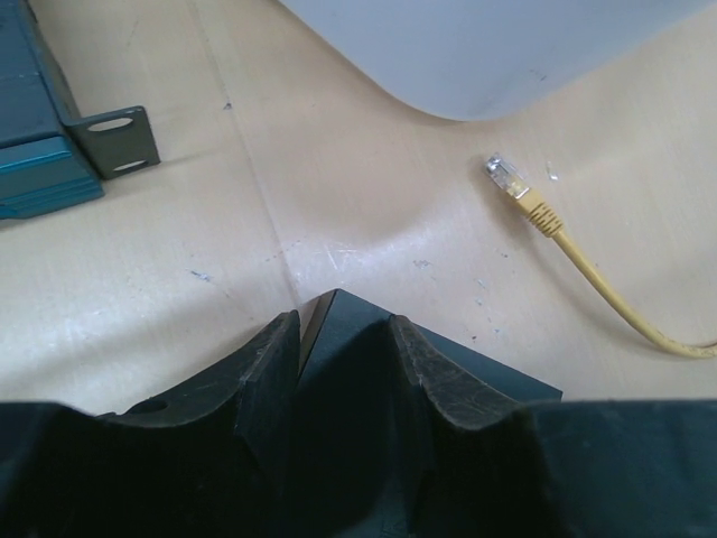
How far is the spot at (408, 372) from where the picture was taken? Around 9.3 cm
For this image, determine the depth of the spot at (636, 396). Around 21.6 cm
how far is the spot at (183, 313) from the spot at (36, 102) in real life Around 7.5 cm
